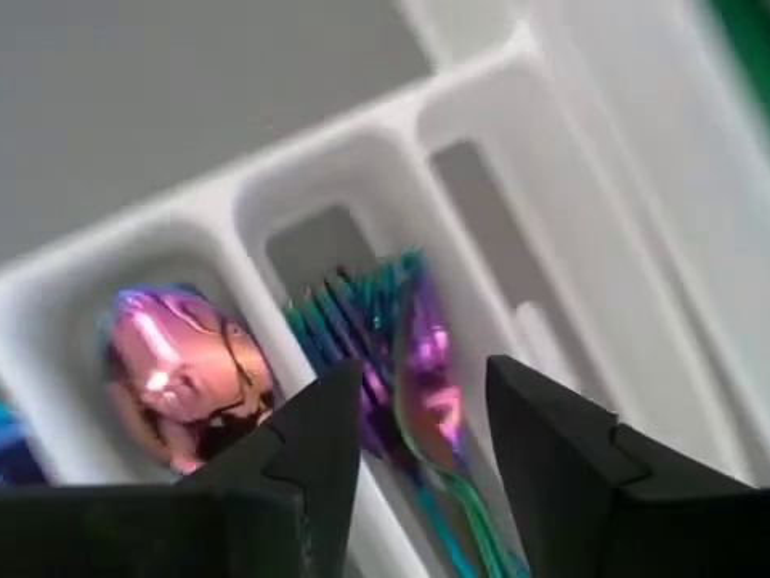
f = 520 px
How much more forward travel do the fingers need to be level with the fork heads located at (397, 357)? Round it. 0.05 m.
From fingertips to the spoon bowls located at (175, 362), what's the distance? Round it. 0.07 m.
pointing line of jaws within 0.0077 m of the fork heads located at (397, 357) No.
